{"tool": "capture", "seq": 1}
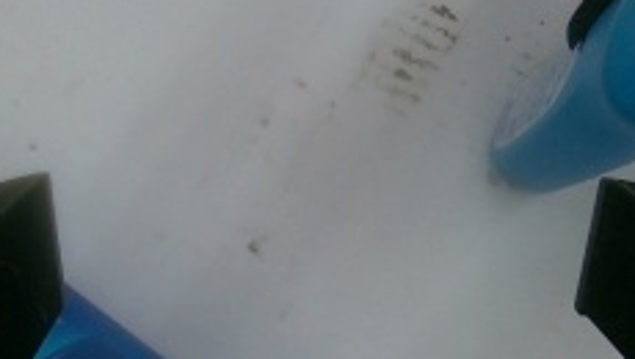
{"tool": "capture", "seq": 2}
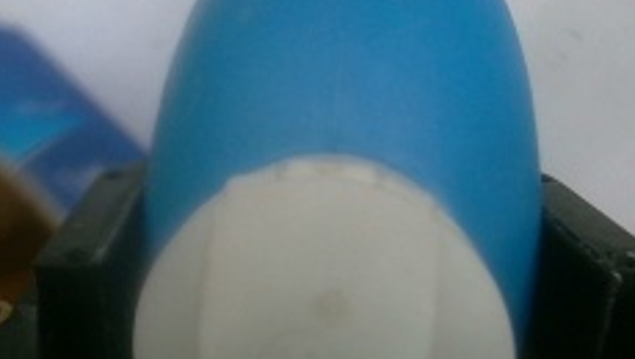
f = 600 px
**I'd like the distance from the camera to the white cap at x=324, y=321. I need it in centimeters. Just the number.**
6.0

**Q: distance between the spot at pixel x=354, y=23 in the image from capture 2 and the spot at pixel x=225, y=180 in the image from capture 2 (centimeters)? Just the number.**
2.6

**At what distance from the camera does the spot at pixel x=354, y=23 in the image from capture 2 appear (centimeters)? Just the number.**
7.8

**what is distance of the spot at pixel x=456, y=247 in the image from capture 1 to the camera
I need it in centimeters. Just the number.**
35.3

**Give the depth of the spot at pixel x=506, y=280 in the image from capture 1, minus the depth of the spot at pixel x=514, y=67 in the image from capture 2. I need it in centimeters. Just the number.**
26.0

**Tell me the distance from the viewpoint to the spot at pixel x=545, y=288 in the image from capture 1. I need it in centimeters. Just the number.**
34.9

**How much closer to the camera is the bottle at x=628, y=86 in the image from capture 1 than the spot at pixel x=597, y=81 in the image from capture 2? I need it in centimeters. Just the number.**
18.5

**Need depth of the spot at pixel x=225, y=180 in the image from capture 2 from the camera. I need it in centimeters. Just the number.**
7.2

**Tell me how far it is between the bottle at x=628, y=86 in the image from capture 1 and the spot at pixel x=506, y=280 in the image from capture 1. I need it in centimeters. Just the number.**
17.3

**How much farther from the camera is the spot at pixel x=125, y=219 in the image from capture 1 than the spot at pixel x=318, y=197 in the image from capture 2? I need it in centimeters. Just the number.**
29.5

